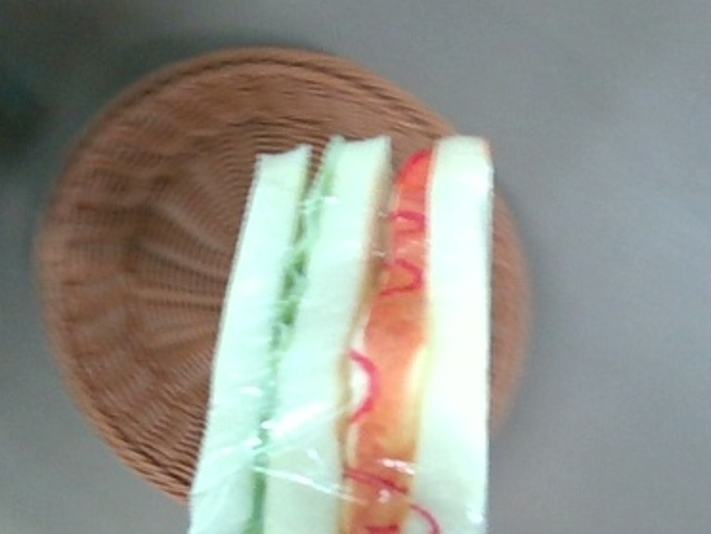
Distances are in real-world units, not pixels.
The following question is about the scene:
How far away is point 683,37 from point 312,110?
220 mm

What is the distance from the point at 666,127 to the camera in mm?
437

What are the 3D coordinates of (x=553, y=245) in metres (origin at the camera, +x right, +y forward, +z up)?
(0.125, 0.462, 0.013)

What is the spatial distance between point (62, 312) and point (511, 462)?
0.30 meters

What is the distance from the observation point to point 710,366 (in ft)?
1.50

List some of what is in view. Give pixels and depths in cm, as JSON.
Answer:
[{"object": "basket", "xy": [132, 259], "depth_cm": 49.3}, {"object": "sandwich", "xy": [352, 452], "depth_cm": 11.3}]

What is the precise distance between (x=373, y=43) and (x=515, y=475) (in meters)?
0.29

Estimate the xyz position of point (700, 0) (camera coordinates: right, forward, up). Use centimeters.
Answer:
(19.9, 42.3, 15.3)

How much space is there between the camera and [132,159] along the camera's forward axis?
0.47 meters

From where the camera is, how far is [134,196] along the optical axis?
0.48 meters

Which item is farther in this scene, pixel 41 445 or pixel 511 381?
pixel 41 445

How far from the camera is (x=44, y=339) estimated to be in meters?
0.54

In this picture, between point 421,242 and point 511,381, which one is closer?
point 421,242

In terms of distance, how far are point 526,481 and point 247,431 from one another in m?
0.42

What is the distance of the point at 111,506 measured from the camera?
55.2 cm

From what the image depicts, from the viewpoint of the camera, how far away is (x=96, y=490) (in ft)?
1.81

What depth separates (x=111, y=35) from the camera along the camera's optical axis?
0.49 m
